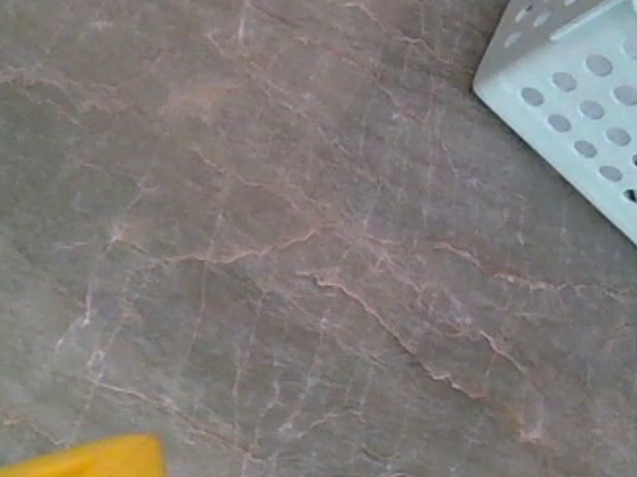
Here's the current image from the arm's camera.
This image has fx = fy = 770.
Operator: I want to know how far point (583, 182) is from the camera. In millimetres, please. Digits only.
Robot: 289
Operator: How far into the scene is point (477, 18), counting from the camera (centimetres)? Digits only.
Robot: 29.3
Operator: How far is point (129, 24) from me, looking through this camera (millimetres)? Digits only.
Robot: 219
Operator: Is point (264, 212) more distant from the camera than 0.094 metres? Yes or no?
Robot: yes
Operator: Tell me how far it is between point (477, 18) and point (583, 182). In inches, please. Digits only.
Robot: 3.0
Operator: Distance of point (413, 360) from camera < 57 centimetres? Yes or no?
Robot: yes
